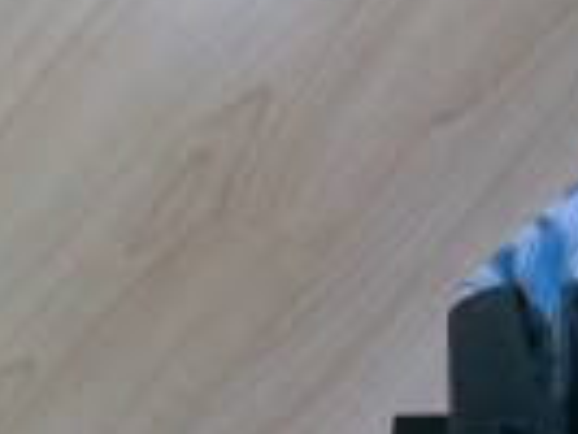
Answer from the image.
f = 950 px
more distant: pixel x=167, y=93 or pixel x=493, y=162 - pixel x=167, y=93
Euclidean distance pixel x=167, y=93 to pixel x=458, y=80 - 84 mm
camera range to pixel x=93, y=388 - 248 mm
